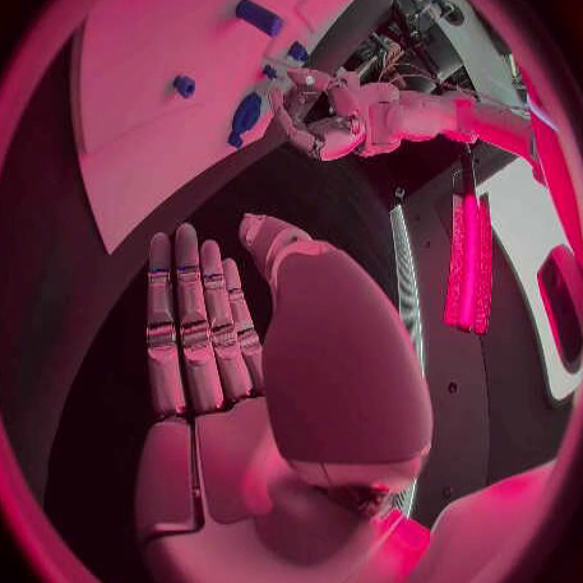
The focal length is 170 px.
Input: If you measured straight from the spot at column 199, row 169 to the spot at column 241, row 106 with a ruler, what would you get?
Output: I get 104 millimetres.
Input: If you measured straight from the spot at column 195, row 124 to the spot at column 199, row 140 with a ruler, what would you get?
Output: I get 33 millimetres.
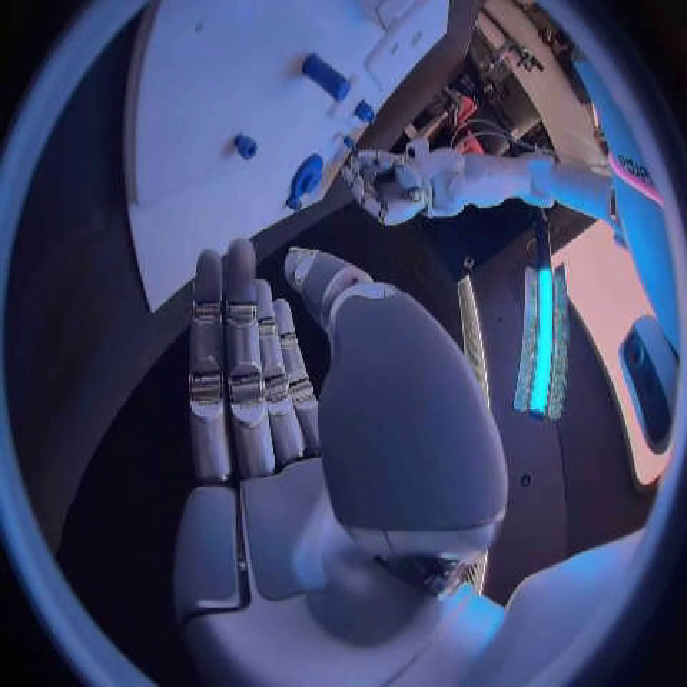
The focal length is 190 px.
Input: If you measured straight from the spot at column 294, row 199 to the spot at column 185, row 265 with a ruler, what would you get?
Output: I get 179 millimetres.
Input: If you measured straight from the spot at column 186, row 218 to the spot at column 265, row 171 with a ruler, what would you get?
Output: I get 99 millimetres.
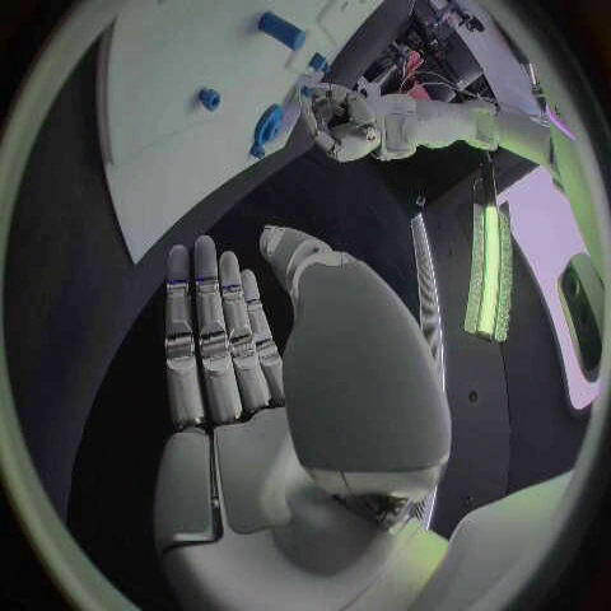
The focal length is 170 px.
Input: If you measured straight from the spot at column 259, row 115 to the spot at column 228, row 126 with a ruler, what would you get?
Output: I get 64 millimetres.
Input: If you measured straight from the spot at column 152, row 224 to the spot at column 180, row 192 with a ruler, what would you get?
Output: I get 46 millimetres.
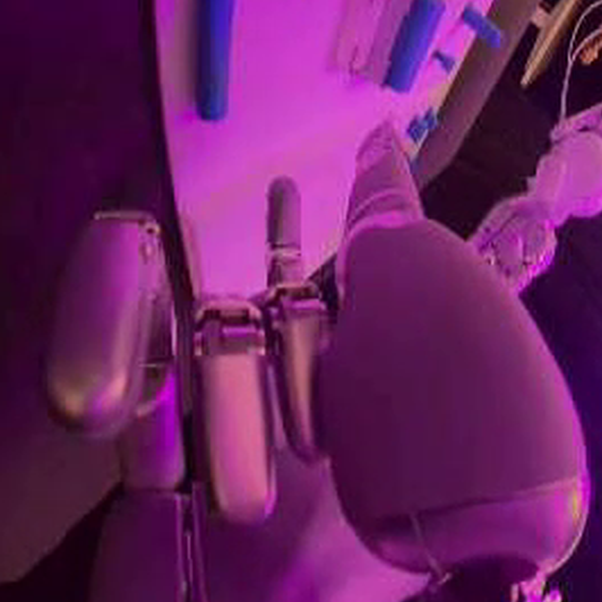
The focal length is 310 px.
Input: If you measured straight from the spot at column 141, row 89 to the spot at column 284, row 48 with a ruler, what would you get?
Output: I get 73 millimetres.
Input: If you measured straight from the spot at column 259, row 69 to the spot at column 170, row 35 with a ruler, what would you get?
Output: I get 52 millimetres.
